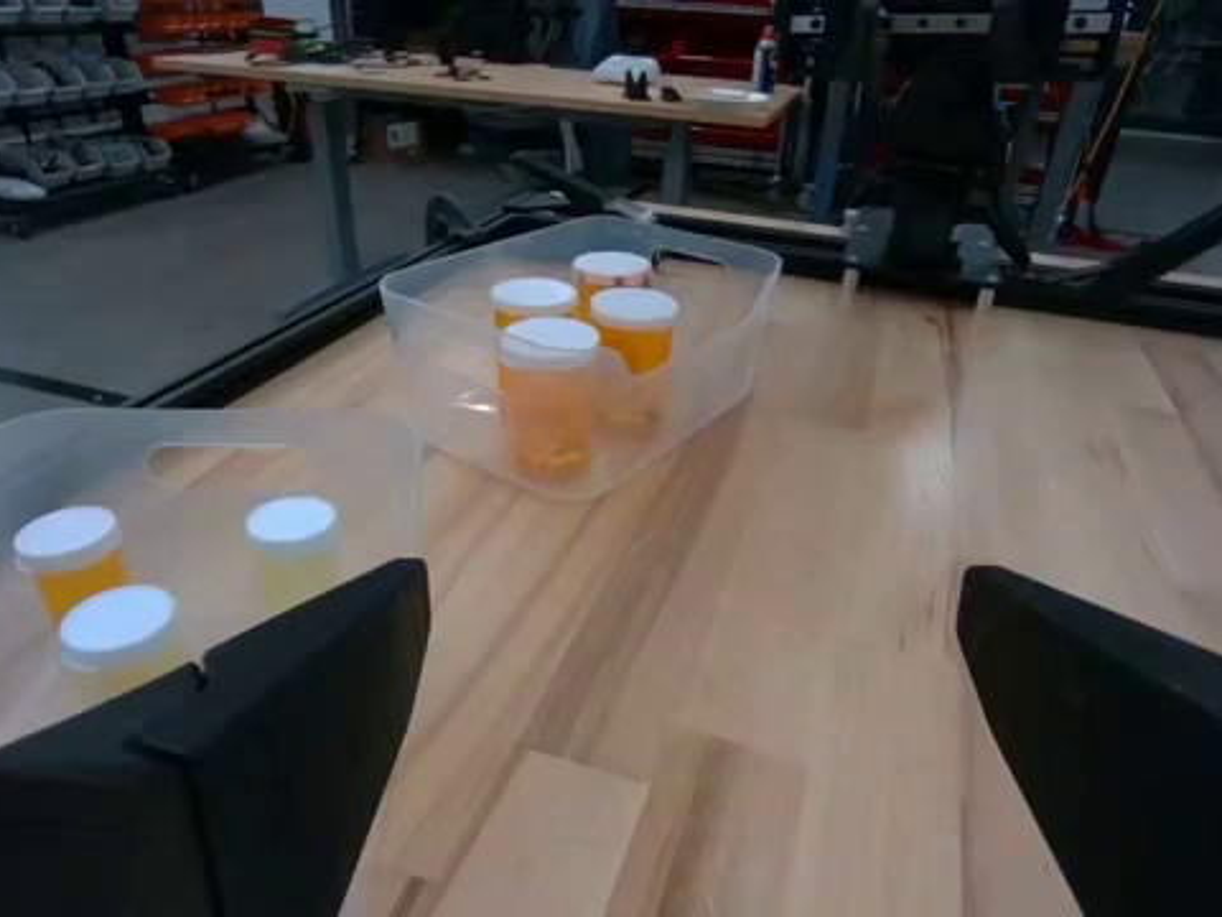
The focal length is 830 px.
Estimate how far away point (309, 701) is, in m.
0.07
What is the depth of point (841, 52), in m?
0.48
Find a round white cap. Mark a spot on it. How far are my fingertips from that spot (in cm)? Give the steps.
Where the fingertips would meet: pixel (714, 611), depth: about 11.0 cm
Round white cap: pixel (543, 342), depth: about 37.8 cm
Ahead = object depth - fingertip depth = 37.8 - 11.0 = 26.8 cm
Right of the fingertips: about -5.3 cm
Down from the fingertips: about -7.6 cm
Total distance = sqrt(ahead^2 + right^2 + down^2) = sqrt(26.8^2 + (-5.3)^2 + (-7.6)^2) = 28.4 cm
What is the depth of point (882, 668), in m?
0.31
